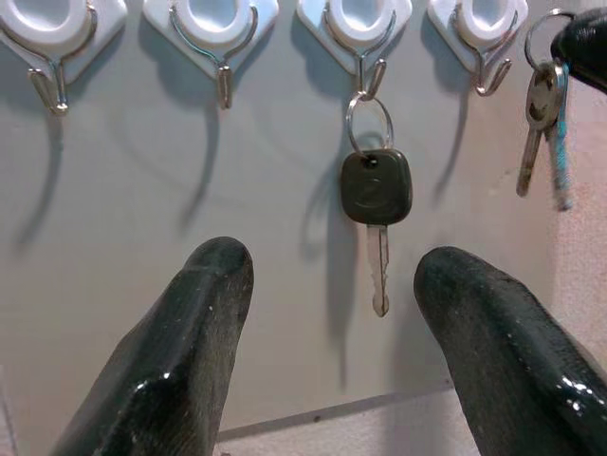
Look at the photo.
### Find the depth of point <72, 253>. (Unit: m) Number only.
0.157

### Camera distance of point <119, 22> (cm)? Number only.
14.6

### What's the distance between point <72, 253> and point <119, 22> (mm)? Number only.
92

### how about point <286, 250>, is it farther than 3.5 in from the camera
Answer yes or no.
Yes.

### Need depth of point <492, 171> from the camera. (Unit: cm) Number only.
19.5

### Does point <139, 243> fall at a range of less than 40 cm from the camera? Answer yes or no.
Yes.

